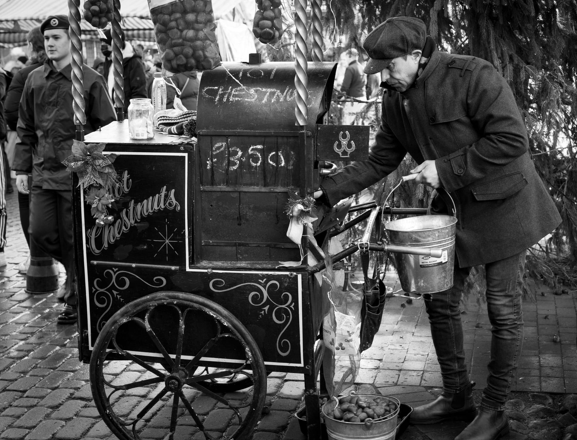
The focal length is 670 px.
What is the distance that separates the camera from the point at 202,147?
2.74 m

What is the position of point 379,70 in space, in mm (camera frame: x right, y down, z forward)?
(379, -619, 2785)

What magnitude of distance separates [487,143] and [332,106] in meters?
2.10

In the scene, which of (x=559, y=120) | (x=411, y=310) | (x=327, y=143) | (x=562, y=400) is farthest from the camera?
(x=411, y=310)

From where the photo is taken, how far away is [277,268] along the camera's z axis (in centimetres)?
273

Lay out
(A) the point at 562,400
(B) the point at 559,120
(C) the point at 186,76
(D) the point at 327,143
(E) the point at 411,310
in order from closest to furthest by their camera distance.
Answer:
(D) the point at 327,143 → (A) the point at 562,400 → (B) the point at 559,120 → (E) the point at 411,310 → (C) the point at 186,76

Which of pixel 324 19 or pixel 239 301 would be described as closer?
pixel 239 301

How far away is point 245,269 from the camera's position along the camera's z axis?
2755 mm

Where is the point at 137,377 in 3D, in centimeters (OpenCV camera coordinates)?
(-87, 90, 387)

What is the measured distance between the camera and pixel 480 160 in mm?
2752

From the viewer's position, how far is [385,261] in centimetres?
381

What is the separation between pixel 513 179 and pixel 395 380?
1.45m

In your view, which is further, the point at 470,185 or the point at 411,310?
the point at 411,310

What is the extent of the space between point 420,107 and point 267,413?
5.50ft

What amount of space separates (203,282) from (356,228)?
2232 mm

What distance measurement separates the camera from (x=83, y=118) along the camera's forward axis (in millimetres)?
2892

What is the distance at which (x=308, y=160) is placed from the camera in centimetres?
263

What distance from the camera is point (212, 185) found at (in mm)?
2762

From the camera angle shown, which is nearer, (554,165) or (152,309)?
(152,309)

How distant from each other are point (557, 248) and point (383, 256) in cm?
126

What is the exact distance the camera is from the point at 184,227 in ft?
9.04

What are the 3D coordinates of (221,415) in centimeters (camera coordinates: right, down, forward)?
(-33, 98, 336)

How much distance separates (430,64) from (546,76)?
4.92ft
